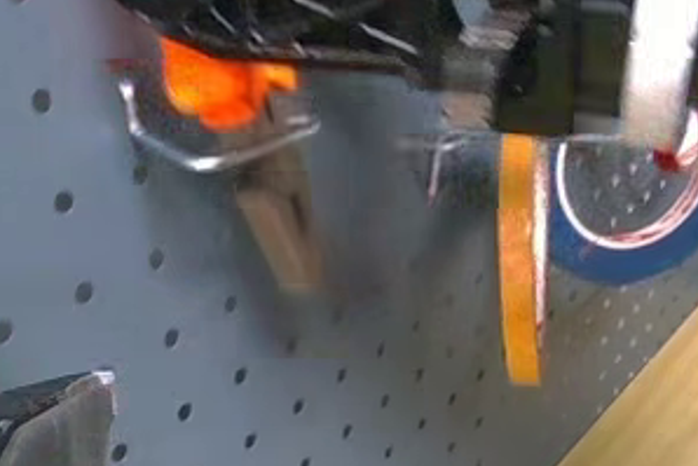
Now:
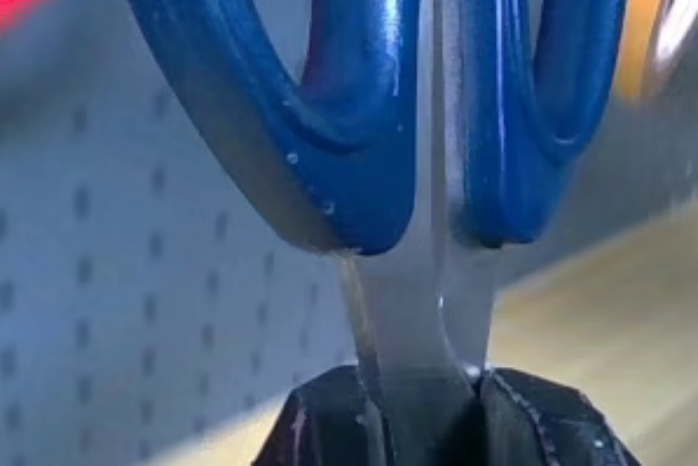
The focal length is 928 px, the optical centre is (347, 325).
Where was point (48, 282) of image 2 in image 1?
out of view
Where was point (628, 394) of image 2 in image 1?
out of view
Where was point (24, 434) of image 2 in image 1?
out of view
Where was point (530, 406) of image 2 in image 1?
on the gripper
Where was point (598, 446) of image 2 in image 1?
on the gripper
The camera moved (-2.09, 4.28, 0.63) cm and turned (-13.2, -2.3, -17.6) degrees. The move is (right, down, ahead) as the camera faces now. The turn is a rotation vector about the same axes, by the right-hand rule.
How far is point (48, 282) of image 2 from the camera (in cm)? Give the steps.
Same point in image 1: out of view, so can't triangulate
Depth by eye ≈ 25.4 cm
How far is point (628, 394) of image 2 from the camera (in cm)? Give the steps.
Same point in image 1: out of view, so can't triangulate
Depth by eye ≈ 40.8 cm
